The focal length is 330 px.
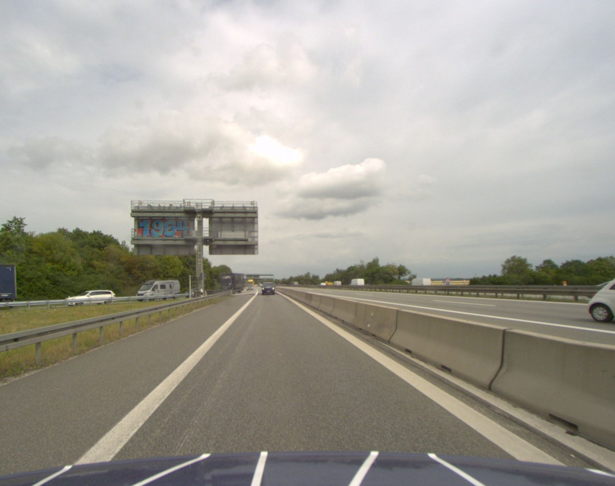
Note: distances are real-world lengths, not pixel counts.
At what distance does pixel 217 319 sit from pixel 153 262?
131ft

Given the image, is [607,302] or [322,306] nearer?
[607,302]

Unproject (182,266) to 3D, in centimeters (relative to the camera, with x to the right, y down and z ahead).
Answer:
(-2249, 408, 5542)

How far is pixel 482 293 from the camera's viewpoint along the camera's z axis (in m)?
27.3

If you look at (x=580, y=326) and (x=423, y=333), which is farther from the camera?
(x=580, y=326)

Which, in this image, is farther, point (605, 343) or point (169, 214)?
point (169, 214)

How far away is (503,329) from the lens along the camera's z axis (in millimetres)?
11057

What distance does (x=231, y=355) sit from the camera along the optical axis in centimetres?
716

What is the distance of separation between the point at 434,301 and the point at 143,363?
75.1ft

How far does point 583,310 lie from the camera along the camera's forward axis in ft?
38.8

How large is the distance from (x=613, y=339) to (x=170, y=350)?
11.3 meters

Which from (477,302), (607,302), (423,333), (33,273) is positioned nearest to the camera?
(423,333)

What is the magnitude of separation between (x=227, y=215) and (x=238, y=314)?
862 inches

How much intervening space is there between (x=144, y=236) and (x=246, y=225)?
11905 mm

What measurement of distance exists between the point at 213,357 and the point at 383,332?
440 centimetres

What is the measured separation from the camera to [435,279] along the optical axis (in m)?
73.2

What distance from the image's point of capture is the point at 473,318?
46.7 feet

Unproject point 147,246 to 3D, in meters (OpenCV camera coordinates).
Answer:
(-18.91, 0.30, 36.16)

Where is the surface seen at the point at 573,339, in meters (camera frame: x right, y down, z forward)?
(6.70, 2.54, 9.12)

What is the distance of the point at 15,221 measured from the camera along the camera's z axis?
3603 cm

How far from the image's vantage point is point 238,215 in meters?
37.1

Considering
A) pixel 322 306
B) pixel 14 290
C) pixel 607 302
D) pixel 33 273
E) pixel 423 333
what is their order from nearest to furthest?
1. pixel 423 333
2. pixel 607 302
3. pixel 322 306
4. pixel 14 290
5. pixel 33 273

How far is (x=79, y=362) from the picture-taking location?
662 cm
